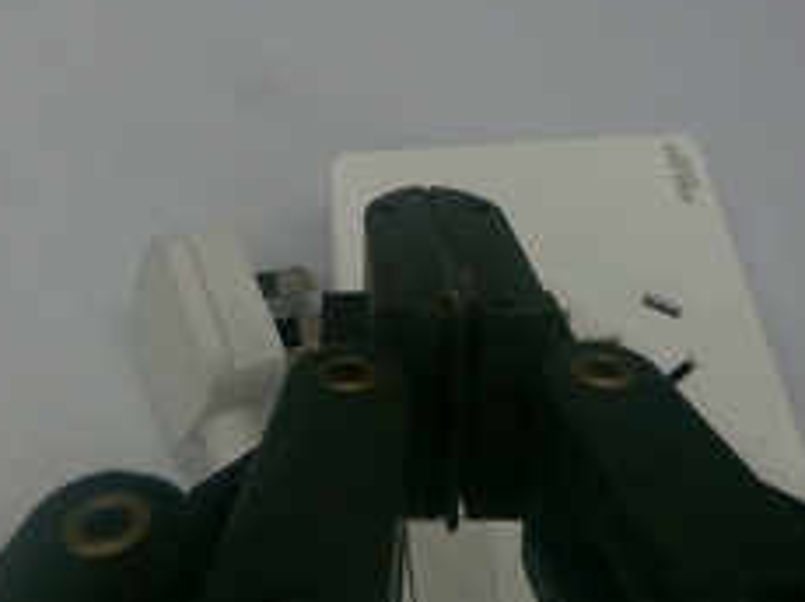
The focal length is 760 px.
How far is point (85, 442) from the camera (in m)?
0.160
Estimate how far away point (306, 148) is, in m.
0.197
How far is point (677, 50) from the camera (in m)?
0.216
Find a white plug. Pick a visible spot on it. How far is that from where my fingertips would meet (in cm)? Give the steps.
Where the fingertips would meet: pixel (419, 250), depth ≈ 11.2 cm
White plug: pixel (208, 341), depth ≈ 13.5 cm
Forward = object depth - fingertip depth = 13.5 - 11.2 = 2.3 cm
Right of the fingertips ≈ -3.6 cm
Down from the fingertips ≈ 1.8 cm
Total distance = √(forward² + right² + down²) = √(2.3² + (-3.6)² + 1.8²) = 4.6 cm
